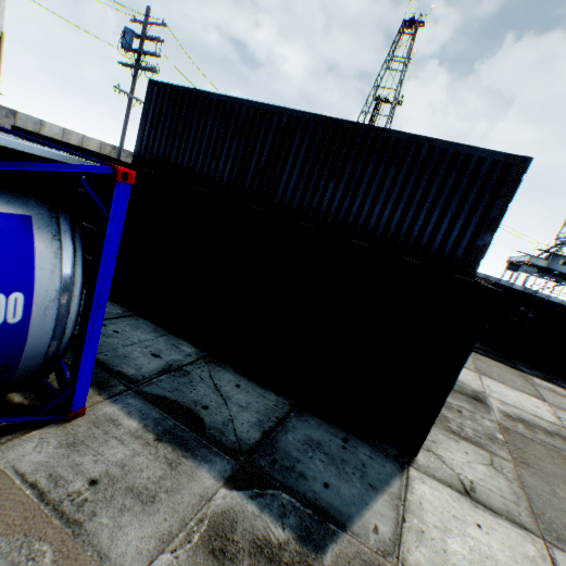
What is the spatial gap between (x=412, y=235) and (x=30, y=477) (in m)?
9.35

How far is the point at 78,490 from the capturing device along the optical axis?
10.4 ft

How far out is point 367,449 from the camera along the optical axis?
5584 mm

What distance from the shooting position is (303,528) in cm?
369

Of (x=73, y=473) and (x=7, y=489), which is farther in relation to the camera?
(x=73, y=473)

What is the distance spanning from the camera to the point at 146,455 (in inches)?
153

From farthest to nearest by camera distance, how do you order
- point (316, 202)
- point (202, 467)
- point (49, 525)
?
point (316, 202) → point (202, 467) → point (49, 525)

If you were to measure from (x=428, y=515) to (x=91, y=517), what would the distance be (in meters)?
4.12

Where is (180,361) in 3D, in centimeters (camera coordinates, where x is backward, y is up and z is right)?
(-622, -145, -190)

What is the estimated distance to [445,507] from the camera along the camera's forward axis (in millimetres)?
4864

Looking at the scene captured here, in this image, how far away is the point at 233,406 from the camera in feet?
17.8

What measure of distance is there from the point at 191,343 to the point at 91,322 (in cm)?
342

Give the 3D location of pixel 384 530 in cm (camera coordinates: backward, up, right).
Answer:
(-407, -295, 118)

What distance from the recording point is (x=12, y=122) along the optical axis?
16494 mm

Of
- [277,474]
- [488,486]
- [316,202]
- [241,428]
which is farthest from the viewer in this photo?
[316,202]

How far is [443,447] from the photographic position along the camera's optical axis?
21.4ft

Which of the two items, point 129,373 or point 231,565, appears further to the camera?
point 129,373

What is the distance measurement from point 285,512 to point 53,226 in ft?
12.7

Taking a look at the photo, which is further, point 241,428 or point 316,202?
point 316,202

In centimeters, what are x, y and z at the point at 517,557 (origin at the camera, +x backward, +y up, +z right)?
(-442, -348, 294)

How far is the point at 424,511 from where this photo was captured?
183 inches

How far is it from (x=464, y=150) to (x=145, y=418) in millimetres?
9351

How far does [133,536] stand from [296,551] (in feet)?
5.28
